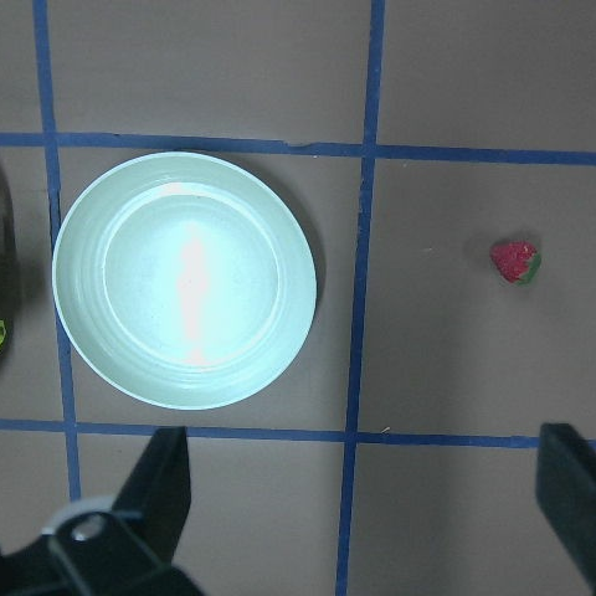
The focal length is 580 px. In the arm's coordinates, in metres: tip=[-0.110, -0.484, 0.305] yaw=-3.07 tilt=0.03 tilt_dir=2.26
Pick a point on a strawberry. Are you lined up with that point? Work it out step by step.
Strawberry: at (518, 260)
Where the gripper would land: (337, 258)
Offset right in the image ≈ 0.133 m
Offset up in the image ≈ 0.000 m
Image right, in the arm's axes = (cos(yaw), sin(yaw)) = (cos(-3.07), sin(-3.07)) = (-0.997, -0.072)
Image up, in the arm's axes = (-sin(yaw), cos(yaw)) = (0.072, -0.997)
Move = offset right × image right + offset up × image up = 0.133 × (-0.997, -0.072) + 0.000 × (0.072, -0.997) = (-0.133, -0.010) m
Target = tip + move = (-0.110, -0.484) + (-0.133, -0.010) = (-0.243, -0.494) m
Distance to move = √((-0.133)² + (-0.010)²) = 0.133 m
Lined up (within 0.02 m)? 0.133 ≥ 0.02, so no
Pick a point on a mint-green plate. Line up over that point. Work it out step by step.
Mint-green plate: at (184, 276)
Where the gripper would land: (337, 258)
Offset right in the image ≈ -0.120 m
Offset up in the image ≈ -0.010 m
Image right, in the arm's axes = (cos(yaw), sin(yaw)) = (cos(-3.07), sin(-3.07)) = (-0.997, -0.072)
Image up, in the arm's axes = (-sin(yaw), cos(yaw)) = (0.072, -0.997)
Move = offset right × image right + offset up × image up = -0.120 × (-0.997, -0.072) + (-0.010) × (0.072, -0.997) = (0.119, 0.019) m
Target = tip + move = (-0.110, -0.484) + (0.119, 0.019) = (0.009, -0.465) m
Distance to move = √(0.119² + 0.019²) = 0.121 m
Already lined up (within 0.02 m)? 0.121 ≥ 0.02, so no
